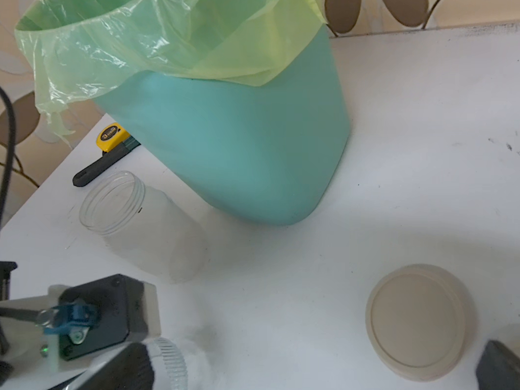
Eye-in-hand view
The real width of the beige lid near x=415, y=316 is roughly 8.0 centimetres.
Of the beige lid near x=415, y=316 and the jar near x=150, y=234, the one sitting further away is the jar.
